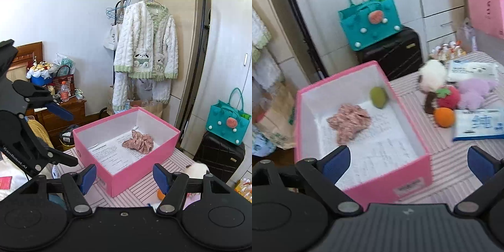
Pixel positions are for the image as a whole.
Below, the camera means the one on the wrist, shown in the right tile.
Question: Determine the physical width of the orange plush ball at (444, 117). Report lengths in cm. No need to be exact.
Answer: Roughly 5 cm.

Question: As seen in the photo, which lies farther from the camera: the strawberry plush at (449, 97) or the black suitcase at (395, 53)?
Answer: The black suitcase lies farther out.

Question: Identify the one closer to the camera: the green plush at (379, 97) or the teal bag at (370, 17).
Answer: The green plush is closer.

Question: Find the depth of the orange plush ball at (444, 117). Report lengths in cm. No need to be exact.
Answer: Somewhere near 42 cm.

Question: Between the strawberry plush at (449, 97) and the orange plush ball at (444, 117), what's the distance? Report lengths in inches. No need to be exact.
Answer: ~2 in

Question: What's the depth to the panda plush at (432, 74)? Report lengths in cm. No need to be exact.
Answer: 48 cm, roughly.

